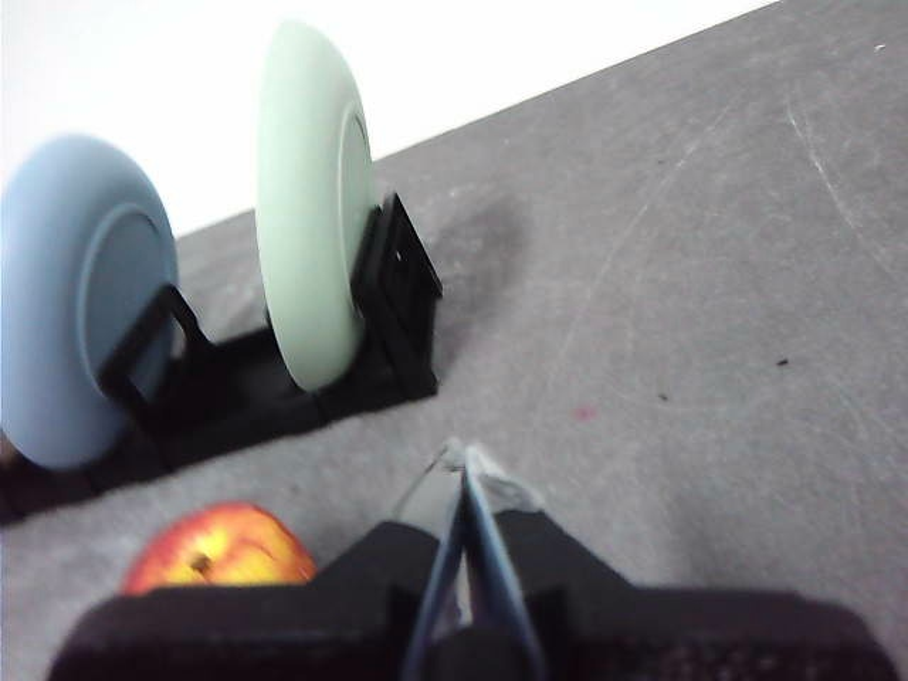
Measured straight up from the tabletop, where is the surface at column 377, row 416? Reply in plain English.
It's 0.000 m up.
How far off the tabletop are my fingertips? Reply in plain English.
The tips are 0.122 m up.
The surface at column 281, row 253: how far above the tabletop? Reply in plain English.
Its height is 0.121 m.
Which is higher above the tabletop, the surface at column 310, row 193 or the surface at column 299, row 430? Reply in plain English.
It's the surface at column 310, row 193.
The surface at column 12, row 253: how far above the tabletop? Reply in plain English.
It's 0.159 m up.
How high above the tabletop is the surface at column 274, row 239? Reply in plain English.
It's 0.128 m up.
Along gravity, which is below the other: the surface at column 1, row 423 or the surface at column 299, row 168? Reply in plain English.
It's the surface at column 1, row 423.
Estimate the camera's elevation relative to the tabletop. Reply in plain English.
It's 0.214 m up.
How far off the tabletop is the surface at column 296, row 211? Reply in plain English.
It's 0.133 m up.
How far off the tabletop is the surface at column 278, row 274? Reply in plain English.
It's 0.114 m up.
